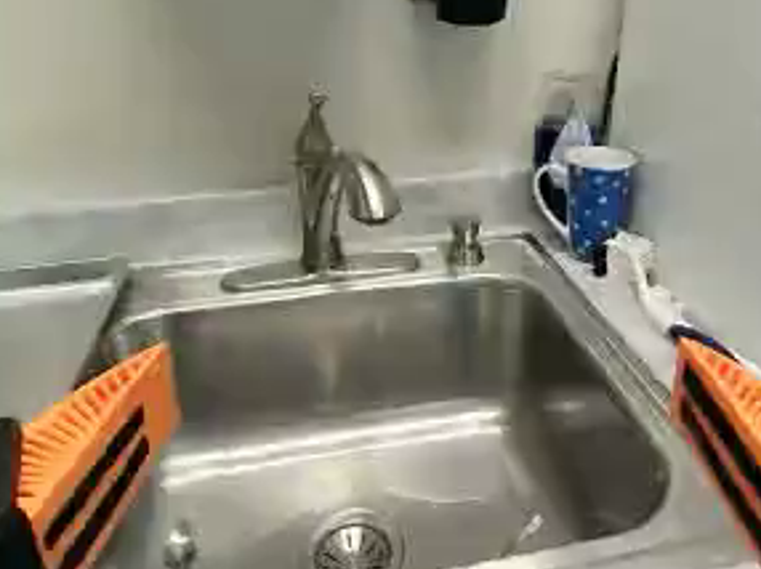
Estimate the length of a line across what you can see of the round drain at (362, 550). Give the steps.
Actual size ~ 8.8 cm
Edge pixels: (312, 550), (395, 550)
Apparent size = 395 - 312 = 83 px
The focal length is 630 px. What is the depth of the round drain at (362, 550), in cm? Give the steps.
Depth = focal length * actual size / apparent size = 630 * 8.8 / 83 = 66.8 cm
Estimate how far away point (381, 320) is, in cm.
78.4
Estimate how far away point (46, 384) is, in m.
0.611
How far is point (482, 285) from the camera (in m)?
0.798
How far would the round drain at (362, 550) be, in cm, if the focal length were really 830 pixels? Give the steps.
Depth = focal length * actual size / apparent size = 830 * 8.8 / 83 = 88.0 cm
